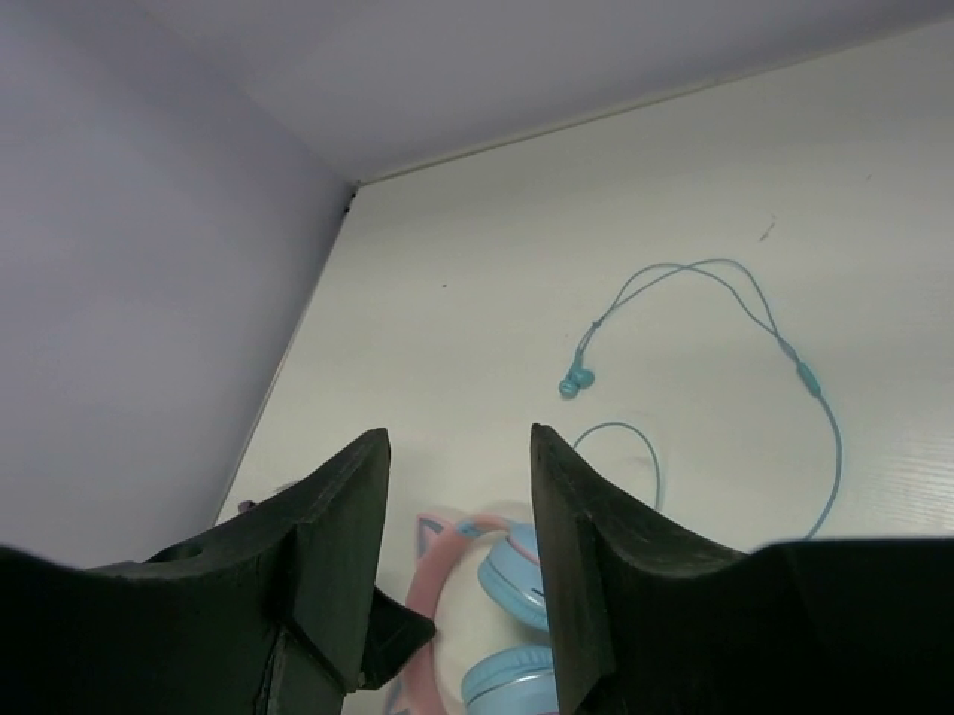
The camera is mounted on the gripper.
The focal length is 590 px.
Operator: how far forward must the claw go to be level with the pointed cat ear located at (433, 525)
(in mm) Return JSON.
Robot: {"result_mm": 148}
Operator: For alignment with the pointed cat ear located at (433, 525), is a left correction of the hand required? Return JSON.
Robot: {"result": true}
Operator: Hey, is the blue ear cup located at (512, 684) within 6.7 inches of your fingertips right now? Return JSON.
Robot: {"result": false}
